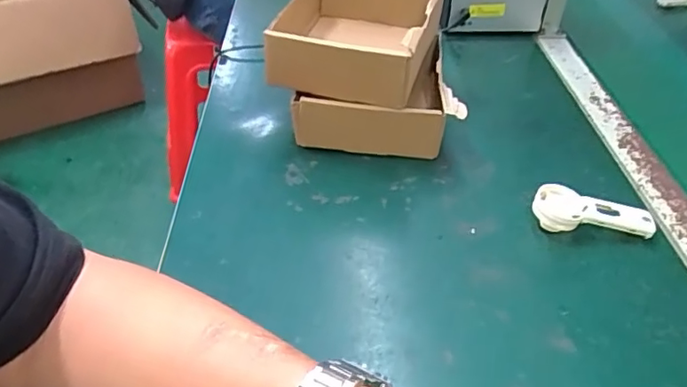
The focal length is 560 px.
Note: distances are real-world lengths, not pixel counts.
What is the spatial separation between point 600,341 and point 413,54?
25.4 cm

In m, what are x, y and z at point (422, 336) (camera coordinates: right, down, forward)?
(0.053, 0.096, 0.376)

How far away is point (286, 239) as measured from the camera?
44.3 centimetres

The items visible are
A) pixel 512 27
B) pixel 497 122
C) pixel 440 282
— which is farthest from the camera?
pixel 512 27

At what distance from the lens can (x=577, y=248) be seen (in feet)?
1.463

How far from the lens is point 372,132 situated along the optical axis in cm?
51.2

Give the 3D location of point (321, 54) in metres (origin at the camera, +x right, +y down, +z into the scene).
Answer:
(-0.019, -0.119, 0.483)

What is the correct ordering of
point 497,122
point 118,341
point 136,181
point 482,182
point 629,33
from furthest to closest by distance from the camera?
1. point 136,181
2. point 629,33
3. point 497,122
4. point 482,182
5. point 118,341

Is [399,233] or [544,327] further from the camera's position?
[399,233]

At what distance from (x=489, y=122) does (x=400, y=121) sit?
5.57 inches

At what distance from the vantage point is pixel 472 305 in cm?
39.6

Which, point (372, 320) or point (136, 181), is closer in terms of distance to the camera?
point (372, 320)

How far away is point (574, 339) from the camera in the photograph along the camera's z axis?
376mm

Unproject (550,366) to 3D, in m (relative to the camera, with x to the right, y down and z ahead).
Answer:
(0.133, 0.110, 0.360)

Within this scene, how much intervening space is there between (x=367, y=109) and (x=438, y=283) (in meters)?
0.170

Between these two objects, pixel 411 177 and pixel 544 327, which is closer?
pixel 544 327

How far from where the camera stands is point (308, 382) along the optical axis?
0.818 feet

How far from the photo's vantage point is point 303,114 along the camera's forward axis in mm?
512

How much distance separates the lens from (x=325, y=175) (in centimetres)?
50.6

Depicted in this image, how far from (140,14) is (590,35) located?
1501mm

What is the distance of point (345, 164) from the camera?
1.713 feet

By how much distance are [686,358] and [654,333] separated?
0.075 ft

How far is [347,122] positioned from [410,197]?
90 mm
